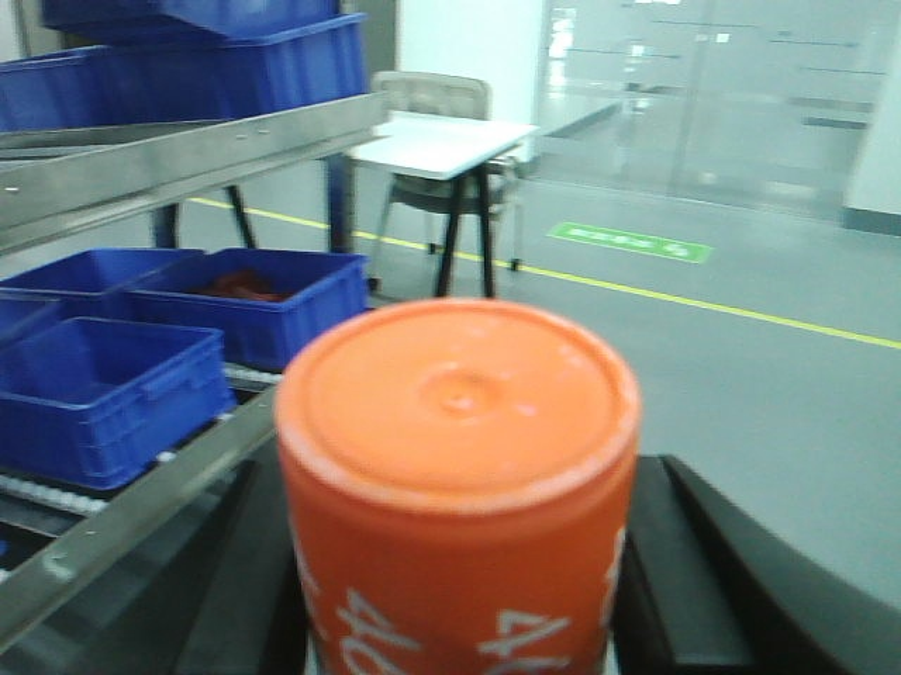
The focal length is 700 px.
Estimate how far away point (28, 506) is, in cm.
113.9
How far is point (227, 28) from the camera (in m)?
1.100
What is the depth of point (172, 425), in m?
1.190
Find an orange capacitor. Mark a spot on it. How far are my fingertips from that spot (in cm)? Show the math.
Where the fingertips would meet: at (452, 486), depth ≈ 12.0 cm
Orange capacitor: at (458, 466), depth ≈ 7.5 cm
Ahead = object depth − fingertip depth = 7.5 − 12.0 = -4.5 cm
Right of the fingertips ≈ 0.1 cm
Down from the fingertips ≈ -1.4 cm
Distance = √(ahead² + right² + down²) = √((-4.5)² + 0.1² + (-1.4)²) = 4.7 cm
